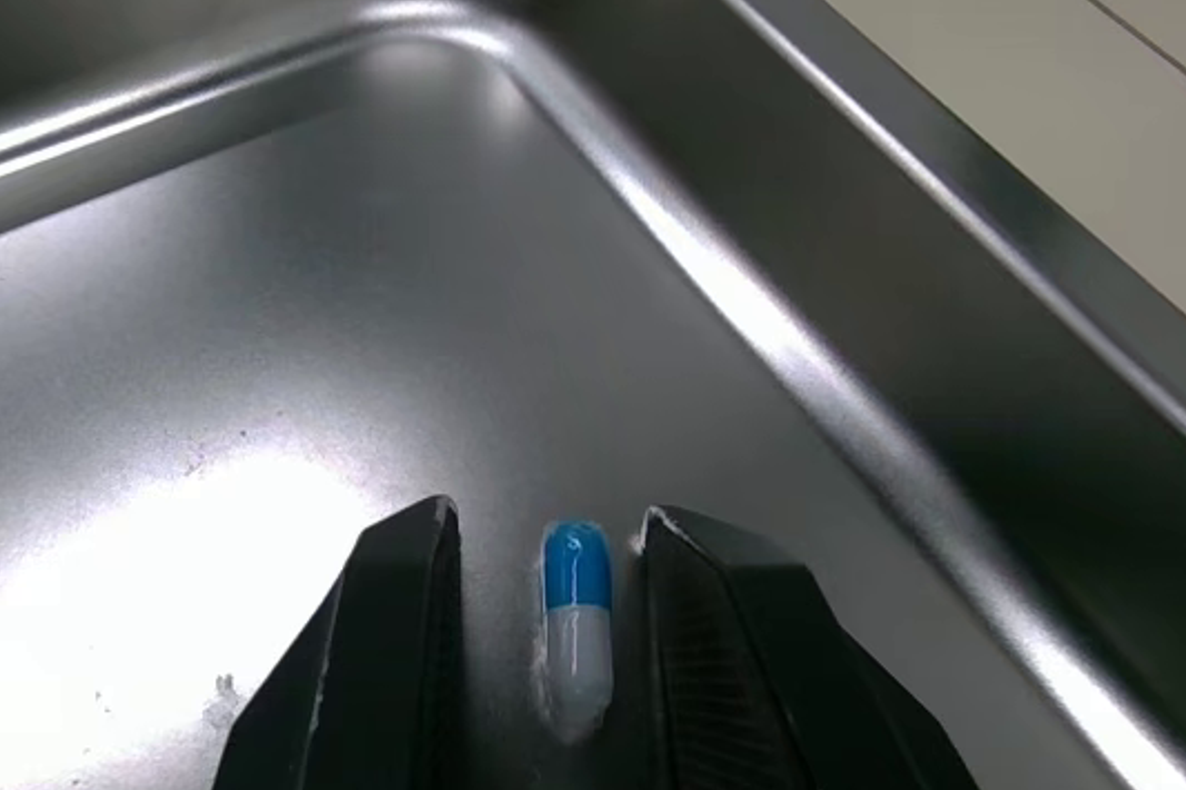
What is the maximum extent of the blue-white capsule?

about 2.4 centimetres

